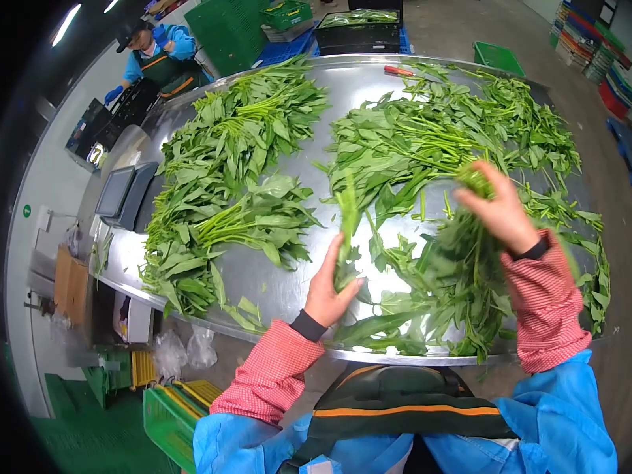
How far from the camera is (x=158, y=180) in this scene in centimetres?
95.8

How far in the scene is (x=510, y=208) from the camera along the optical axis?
0.217 meters

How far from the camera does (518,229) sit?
0.211 m

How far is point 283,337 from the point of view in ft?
1.083

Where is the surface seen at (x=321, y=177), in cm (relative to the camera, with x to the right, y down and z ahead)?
(1.2, -16.6, 65.9)

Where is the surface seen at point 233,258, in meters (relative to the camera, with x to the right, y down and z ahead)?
(-0.233, 0.059, 0.656)

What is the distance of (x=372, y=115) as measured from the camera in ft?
2.111

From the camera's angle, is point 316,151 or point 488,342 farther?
point 316,151

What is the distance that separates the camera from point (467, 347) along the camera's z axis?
0.420 metres

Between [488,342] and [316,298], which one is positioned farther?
[488,342]

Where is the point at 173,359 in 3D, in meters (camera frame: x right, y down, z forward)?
(-1.213, 0.957, 1.545)

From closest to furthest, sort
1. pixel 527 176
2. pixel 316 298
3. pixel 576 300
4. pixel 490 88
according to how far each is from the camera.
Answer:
pixel 576 300 < pixel 316 298 < pixel 527 176 < pixel 490 88

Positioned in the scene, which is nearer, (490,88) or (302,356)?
(302,356)

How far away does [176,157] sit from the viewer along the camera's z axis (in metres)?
0.773

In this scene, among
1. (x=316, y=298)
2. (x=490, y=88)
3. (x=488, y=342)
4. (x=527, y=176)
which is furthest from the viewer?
(x=490, y=88)

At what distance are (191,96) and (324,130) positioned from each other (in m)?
1.186

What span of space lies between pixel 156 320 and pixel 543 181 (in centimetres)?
243.0

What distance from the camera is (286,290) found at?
23.14 inches

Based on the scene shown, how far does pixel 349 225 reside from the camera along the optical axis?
0.349 m

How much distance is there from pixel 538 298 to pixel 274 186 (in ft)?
2.018

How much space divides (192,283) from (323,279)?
45.3 centimetres

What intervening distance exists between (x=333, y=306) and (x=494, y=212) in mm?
261

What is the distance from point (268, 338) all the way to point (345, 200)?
9.31 inches
